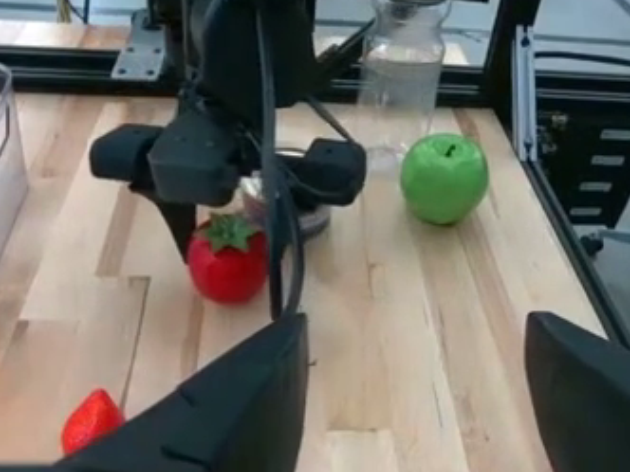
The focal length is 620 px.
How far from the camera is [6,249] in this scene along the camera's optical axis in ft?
1.70

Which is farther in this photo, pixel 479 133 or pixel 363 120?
pixel 479 133

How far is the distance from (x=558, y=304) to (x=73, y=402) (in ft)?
1.23

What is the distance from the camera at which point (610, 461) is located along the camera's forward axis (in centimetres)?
7.5

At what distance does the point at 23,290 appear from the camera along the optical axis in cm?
48.5

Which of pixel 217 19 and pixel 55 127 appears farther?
pixel 55 127

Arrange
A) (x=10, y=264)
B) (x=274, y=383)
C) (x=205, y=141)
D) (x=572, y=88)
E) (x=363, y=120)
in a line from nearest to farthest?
(x=274, y=383) < (x=205, y=141) < (x=10, y=264) < (x=363, y=120) < (x=572, y=88)

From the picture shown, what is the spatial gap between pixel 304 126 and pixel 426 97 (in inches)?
6.17

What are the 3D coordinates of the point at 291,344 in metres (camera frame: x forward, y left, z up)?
(0.091, 0.003, -0.016)

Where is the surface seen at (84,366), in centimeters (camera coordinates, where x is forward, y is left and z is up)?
(43.7, 15.7, -9.0)

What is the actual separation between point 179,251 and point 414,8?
276mm

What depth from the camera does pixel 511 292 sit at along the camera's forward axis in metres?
0.51

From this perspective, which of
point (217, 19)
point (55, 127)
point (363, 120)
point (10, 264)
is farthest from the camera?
point (55, 127)

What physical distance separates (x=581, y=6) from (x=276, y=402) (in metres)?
3.96

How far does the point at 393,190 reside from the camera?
0.60 meters

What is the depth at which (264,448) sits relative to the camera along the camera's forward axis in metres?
0.08

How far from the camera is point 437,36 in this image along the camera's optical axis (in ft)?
1.76

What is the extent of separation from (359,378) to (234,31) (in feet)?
0.82

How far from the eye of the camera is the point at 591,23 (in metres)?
3.27

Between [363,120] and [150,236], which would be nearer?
[150,236]

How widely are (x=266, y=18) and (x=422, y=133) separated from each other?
319 millimetres

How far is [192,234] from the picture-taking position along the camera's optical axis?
471 mm

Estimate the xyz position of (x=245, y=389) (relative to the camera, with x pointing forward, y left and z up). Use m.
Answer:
(0.075, 0.008, -0.019)
